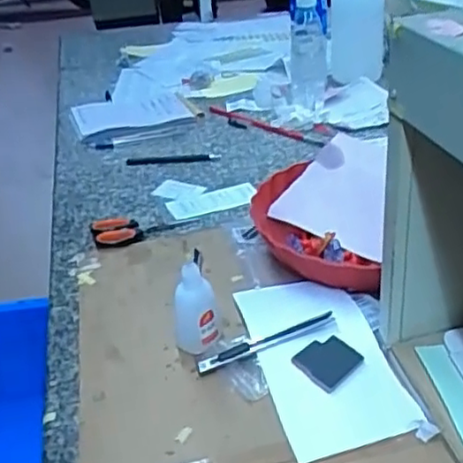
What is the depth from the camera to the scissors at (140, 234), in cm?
75.6
